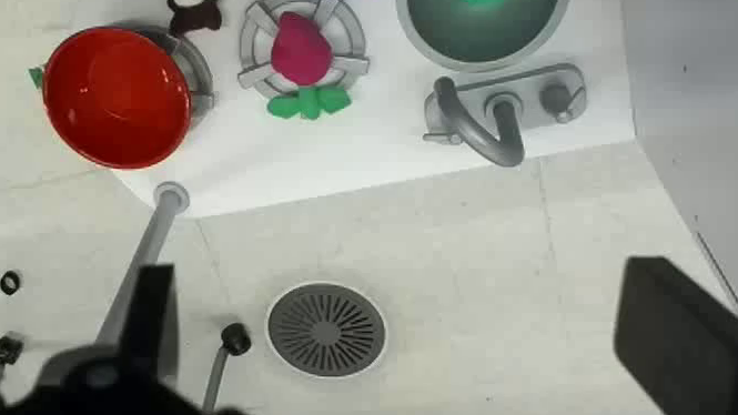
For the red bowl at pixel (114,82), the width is 15.9 cm.
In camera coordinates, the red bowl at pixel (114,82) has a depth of 90.7 cm.
